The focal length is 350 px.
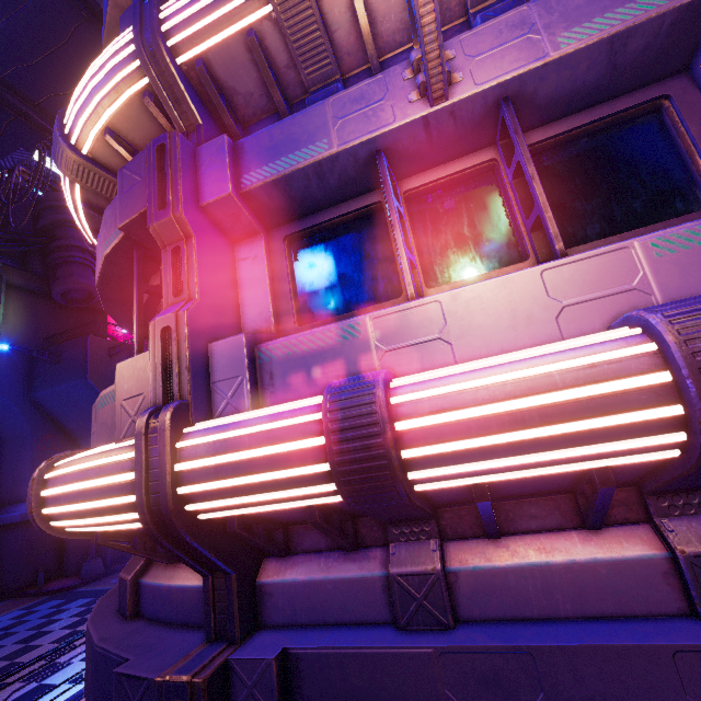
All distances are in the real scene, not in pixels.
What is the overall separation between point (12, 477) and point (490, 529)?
28877 mm

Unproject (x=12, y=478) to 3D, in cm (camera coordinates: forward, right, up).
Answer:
(2097, -2022, -763)

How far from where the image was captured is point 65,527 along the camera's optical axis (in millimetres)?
3465

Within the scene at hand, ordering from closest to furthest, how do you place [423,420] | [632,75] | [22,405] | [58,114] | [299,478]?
1. [423,420]
2. [299,478]
3. [632,75]
4. [58,114]
5. [22,405]

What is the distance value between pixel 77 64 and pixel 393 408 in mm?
13685

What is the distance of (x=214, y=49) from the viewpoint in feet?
12.6

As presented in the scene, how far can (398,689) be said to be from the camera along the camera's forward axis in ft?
7.58

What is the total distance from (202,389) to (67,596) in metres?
21.8

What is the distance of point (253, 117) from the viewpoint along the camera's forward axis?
4.40 meters

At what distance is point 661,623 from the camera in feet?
6.95

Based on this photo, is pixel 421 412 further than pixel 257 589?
No

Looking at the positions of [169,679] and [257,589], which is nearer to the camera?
[169,679]

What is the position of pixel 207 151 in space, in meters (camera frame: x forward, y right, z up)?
(3.74, -1.53, 2.12)

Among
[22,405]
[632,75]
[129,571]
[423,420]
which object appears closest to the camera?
[423,420]

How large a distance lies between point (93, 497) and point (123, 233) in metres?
2.80

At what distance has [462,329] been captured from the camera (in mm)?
2639

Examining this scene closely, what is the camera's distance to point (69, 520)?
10.2ft

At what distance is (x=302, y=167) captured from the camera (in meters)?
3.47

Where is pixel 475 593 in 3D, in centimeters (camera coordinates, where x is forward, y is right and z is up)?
(252, 90, -174)

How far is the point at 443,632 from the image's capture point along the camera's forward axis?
2.43 meters

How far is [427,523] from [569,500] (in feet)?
3.46

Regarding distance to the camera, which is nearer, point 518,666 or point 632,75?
point 518,666

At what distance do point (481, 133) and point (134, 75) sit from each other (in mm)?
3923
